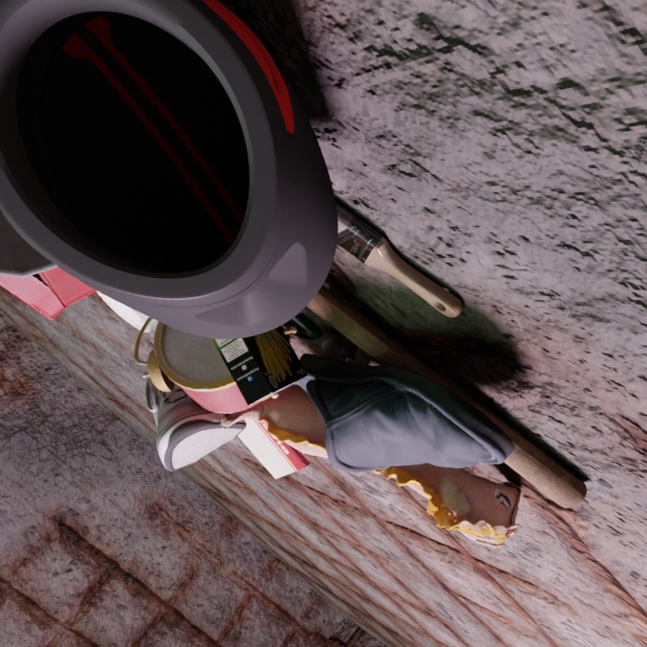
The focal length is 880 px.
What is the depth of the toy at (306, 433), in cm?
83.6
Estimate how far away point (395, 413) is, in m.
0.677
